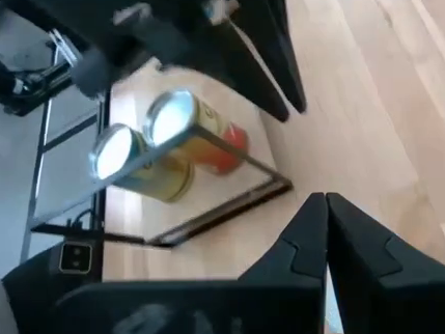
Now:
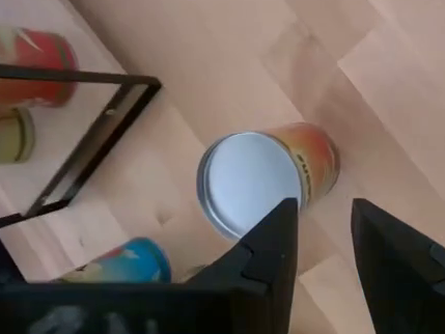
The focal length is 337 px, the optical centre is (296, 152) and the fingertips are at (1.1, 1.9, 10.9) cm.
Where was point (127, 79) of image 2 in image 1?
[275, 174]
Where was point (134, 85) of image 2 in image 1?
[276, 181]
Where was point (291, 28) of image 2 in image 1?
[411, 186]
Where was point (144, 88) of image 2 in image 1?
[280, 186]
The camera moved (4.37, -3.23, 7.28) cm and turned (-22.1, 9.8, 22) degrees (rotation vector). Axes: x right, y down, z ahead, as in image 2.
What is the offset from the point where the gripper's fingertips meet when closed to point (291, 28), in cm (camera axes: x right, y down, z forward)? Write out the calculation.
Same point in image 1: (411, 186)
Lens distortion: small
Corrected for the turn = (411, 186) rotated by (22.1, -9.8, -22) degrees = (334, 21)
Parallax in x = 334 - 291 = 43 px
Pixels from centre = 334 - 296 = 38 px
Depth = (focal length * move right - pixels from centre * move ahead) / parallax = (337 * 4.37 - 38 * 7.28) / 43 = (1472.69 - 276.64) / 43 = 1196.05 / 43 = 27.8 cm
Right of the camera = (x - centre x) * depth / focal length = (291 - 296) * 27.8 / 337 = -0.4 cm
Down from the camera = (y - centre y) * depth / focal length = (28 - 152) * 27.8 / 337 = -10.2 cm
Offset = (right, down, depth) - fingertips = (-0.4, -10.2, 27.8) - (1.1, 1.9, 10.9) = (-1.5, -12.1, 16.9) cm
Between the fingers? no
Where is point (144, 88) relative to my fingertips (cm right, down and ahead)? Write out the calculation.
Same point in image 1: (280, 186)
Lens distortion: small
Corrected for the turn = (280, 186) rotated by (22.1, -9.8, -22) degrees = (209, 71)
Parallax in x = 209 - 144 = 65 px
Pixels from centre = 209 - 296 = -87 px
Depth = (focal length * move right - pixels from centre * move ahead) / parallax = (337 * 4.37 - (-87) * 7.28) / 65 = (1472.69 - (-633.36)) / 65 = 2106.05 / 65 = 32.4 cm
Right of the camera = (x - centre x) * depth / focal length = (144 - 296) * 32.4 / 337 = -14.6 cm
Down from the camera = (y - centre y) * depth / focal length = (88 - 152) * 32.4 / 337 = -6.2 cm
Offset = (right, down, depth) - fingertips = (-14.6, -6.2, 32.4) - (1.1, 1.9, 10.9) = (-15.7, -8.1, 21.5) cm
Between the fingers? no
